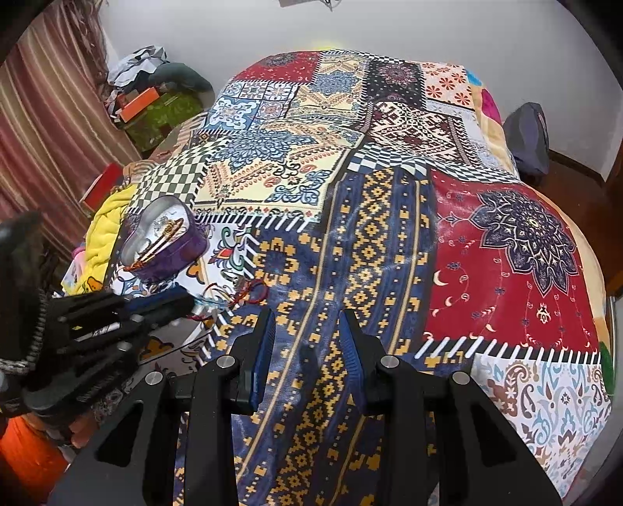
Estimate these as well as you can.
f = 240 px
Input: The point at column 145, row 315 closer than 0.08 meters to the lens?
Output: no
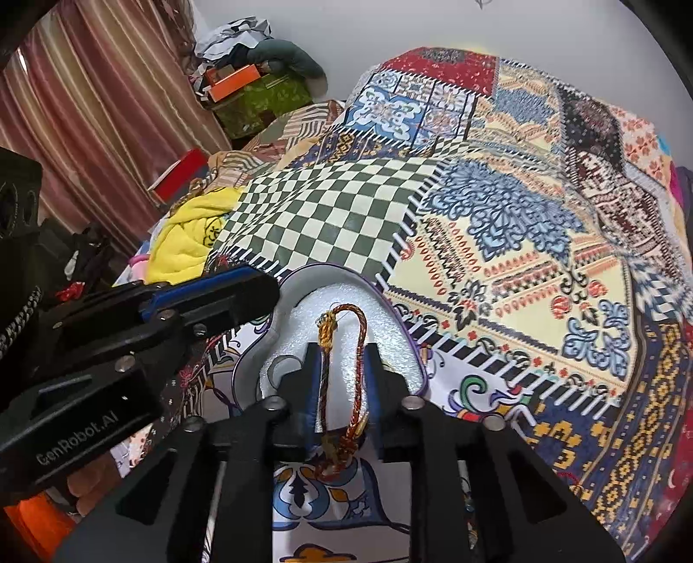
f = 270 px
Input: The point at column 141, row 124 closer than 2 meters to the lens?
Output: yes
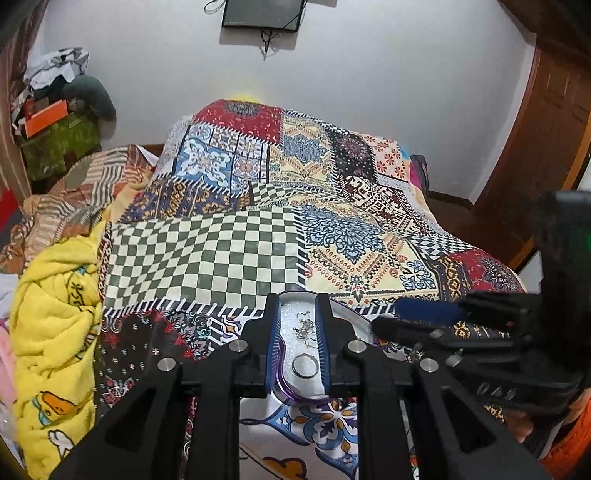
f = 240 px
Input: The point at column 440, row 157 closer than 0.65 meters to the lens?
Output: no
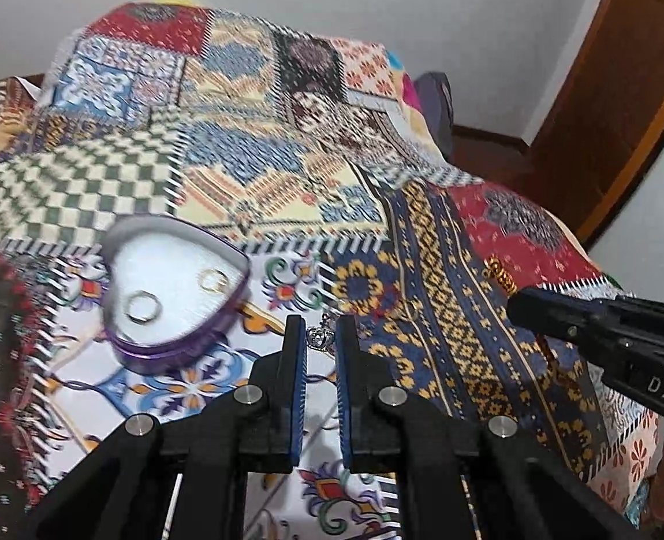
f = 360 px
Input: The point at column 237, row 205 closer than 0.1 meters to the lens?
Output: no
